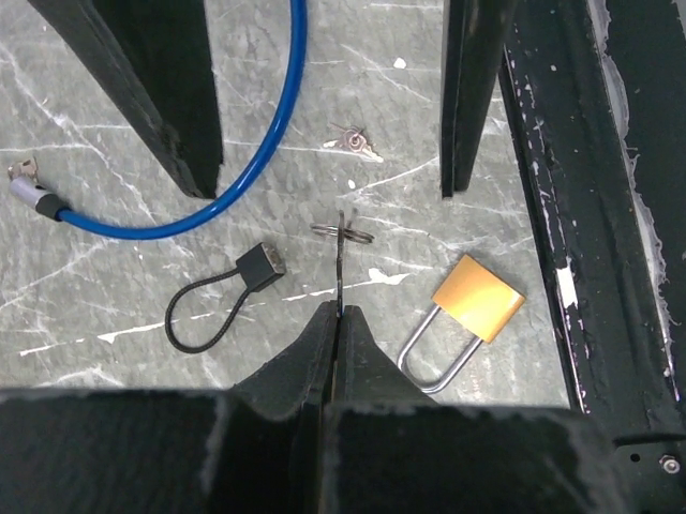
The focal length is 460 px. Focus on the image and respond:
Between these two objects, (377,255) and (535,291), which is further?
(377,255)

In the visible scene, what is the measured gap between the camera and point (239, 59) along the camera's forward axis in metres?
0.43

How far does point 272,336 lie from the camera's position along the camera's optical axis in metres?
0.42

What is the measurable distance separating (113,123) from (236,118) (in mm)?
142

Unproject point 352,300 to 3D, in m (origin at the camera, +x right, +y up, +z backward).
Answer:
(0.008, -0.037, -0.395)

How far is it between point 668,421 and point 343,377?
34.0cm

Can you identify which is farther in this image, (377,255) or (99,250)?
(99,250)

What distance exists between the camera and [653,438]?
32.0cm

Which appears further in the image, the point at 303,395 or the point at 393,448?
the point at 303,395

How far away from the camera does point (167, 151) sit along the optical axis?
9.2cm

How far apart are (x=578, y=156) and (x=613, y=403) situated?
7.26 inches

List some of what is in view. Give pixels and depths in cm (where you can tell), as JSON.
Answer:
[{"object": "small silver key", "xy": [339, 269]}, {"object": "black base rail", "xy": [575, 214], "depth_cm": 33.8}, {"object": "brass padlock", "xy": [473, 299], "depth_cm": 34.8}]

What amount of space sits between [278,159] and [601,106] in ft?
0.86

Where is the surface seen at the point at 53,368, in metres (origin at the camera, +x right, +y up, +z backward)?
(-0.310, -0.120, -0.504)

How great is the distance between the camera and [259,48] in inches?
16.63

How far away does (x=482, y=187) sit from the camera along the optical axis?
360 mm

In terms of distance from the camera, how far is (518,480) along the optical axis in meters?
0.03

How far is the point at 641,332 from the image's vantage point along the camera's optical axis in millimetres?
323
